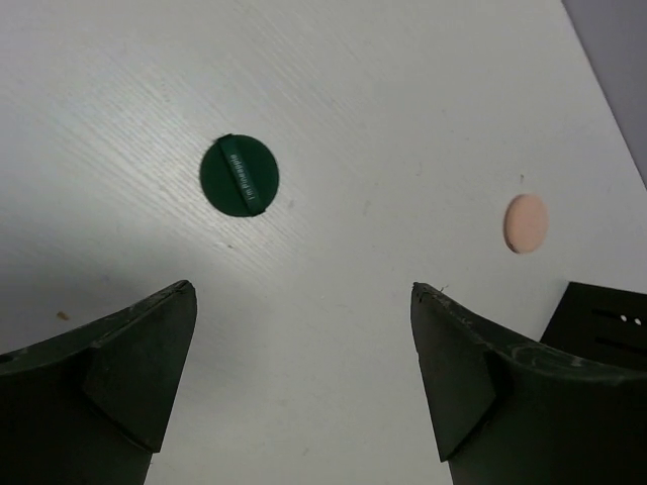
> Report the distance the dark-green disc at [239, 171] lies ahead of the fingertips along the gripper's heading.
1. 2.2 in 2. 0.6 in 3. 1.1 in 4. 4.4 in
4.
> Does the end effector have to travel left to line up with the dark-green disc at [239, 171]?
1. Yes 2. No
1.
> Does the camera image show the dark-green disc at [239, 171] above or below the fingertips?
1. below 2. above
2.
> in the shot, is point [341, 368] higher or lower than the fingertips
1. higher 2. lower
2.
